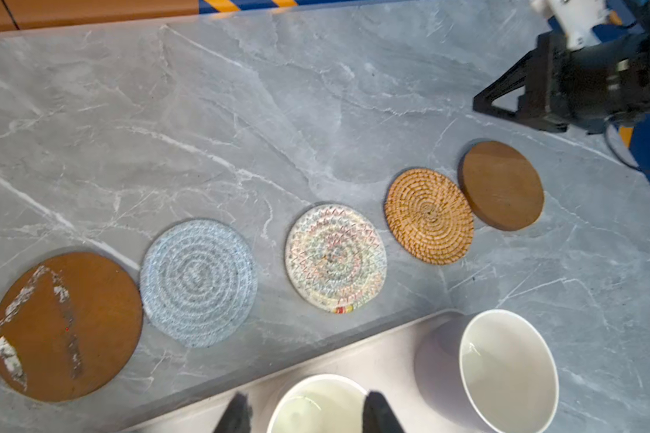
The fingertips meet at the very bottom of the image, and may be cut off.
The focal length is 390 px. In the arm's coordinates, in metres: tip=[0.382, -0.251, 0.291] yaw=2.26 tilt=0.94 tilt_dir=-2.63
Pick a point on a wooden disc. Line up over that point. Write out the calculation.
Wooden disc: at (66, 331)
Where the gripper would land: (228, 404)
Gap right in the image ≈ -0.133 m
Gap up in the image ≈ 0.050 m
Image right, in the arm's axes = (cos(yaw), sin(yaw)) = (cos(2.26), sin(2.26)) = (-0.636, 0.772)
Image up, in the arm's axes = (-sin(yaw), cos(yaw)) = (-0.772, -0.636)
Move = gap right × image right + gap up × image up = -0.133 × (-0.636, 0.772) + 0.050 × (-0.772, -0.636) = (0.046, -0.134) m
New position = tip + move = (0.382, -0.251) + (0.046, -0.134) = (0.428, -0.385) m
Distance to move = √(0.046² + (-0.134)²) = 0.142 m
Lined up before the move (within 0.02 m)? 0.142 ≥ 0.02, so no
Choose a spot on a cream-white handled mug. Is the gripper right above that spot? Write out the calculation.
Cream-white handled mug: at (488, 382)
Where the gripper would land: (228, 404)
Gap right in the image ≈ 0.240 m
Gap up in the image ≈ 0.016 m
Image right, in the arm's axes = (cos(yaw), sin(yaw)) = (cos(2.26), sin(2.26)) = (-0.636, 0.772)
Image up, in the arm's axes = (-sin(yaw), cos(yaw)) = (-0.772, -0.636)
Move = gap right × image right + gap up × image up = 0.240 × (-0.636, 0.772) + 0.016 × (-0.772, -0.636) = (-0.165, 0.175) m
New position = tip + move = (0.382, -0.251) + (-0.165, 0.175) = (0.217, -0.076) m
Distance to move = √((-0.165)² + 0.175²) = 0.241 m
Lined up (within 0.02 m)? 0.241 ≥ 0.02, so no
